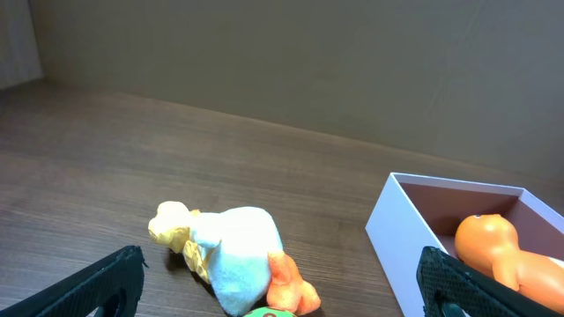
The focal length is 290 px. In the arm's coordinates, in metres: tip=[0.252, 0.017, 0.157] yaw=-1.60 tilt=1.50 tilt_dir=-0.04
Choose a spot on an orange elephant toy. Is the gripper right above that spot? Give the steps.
Orange elephant toy: at (293, 296)
Spot straight below the gripper: below the picture
Error right in the picture ≈ 0.038 m
Error up in the picture ≈ 0.086 m
Picture right, in the arm's axes = (cos(yaw), sin(yaw)) = (cos(-1.60), sin(-1.60)) = (-0.029, -1.000)
Picture up, in the arm's axes = (-sin(yaw), cos(yaw)) = (1.000, -0.029)
Move = error right × picture right + error up × picture up = 0.038 × (-0.029, -1.000) + 0.086 × (1.000, -0.029) = (0.085, -0.040) m
Goal = tip + move = (0.252, 0.017) + (0.085, -0.040) = (0.337, -0.023) m
Distance to move = √(0.085² + (-0.040)²) = 0.094 m
Lined up (within 0.02 m)? 0.094 ≥ 0.02, so no
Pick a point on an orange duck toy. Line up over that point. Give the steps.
Orange duck toy: at (530, 272)
Spot straight below the gripper: below the picture
Error right in the picture ≈ 0.274 m
Error up in the picture ≈ 0.123 m
Picture right, in the arm's axes = (cos(yaw), sin(yaw)) = (cos(-1.60), sin(-1.60)) = (-0.029, -1.000)
Picture up, in the arm's axes = (-sin(yaw), cos(yaw)) = (1.000, -0.029)
Move = error right × picture right + error up × picture up = 0.274 × (-0.029, -1.000) + 0.123 × (1.000, -0.029) = (0.115, -0.278) m
Goal = tip + move = (0.252, 0.017) + (0.115, -0.278) = (0.367, -0.261) m
Distance to move = √(0.115² + (-0.278)²) = 0.301 m
Lined up to begin with (within 0.02 m)? 0.301 ≥ 0.02, so no
